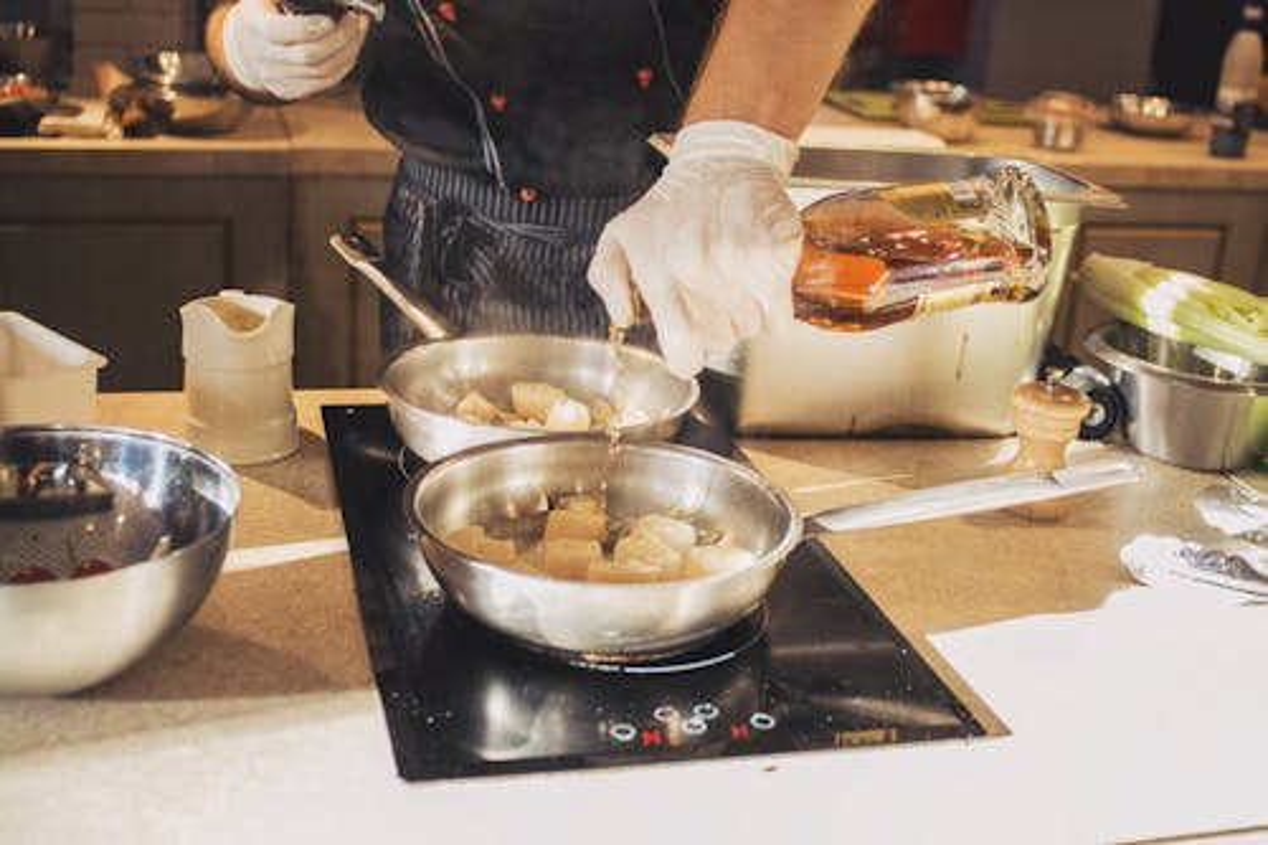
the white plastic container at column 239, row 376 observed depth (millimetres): 1522
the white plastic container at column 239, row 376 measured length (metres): 0.118
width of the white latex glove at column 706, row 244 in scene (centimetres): 11.1
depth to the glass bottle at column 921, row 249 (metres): 1.422
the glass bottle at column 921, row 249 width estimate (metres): 0.081
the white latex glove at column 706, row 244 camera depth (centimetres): 139.3
